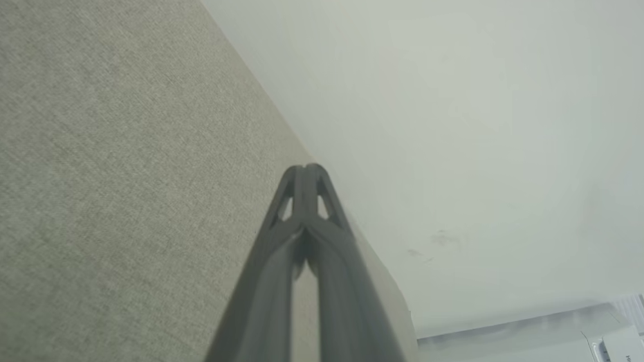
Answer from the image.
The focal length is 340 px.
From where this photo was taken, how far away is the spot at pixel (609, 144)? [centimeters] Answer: 68.8 centimeters
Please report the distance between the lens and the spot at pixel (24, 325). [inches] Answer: 5.2 inches
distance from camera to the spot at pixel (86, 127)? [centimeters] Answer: 17.5 centimeters
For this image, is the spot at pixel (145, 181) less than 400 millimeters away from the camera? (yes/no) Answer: Yes
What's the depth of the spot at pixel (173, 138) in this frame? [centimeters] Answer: 22.8 centimeters
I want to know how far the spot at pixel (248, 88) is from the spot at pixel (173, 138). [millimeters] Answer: 150 millimeters
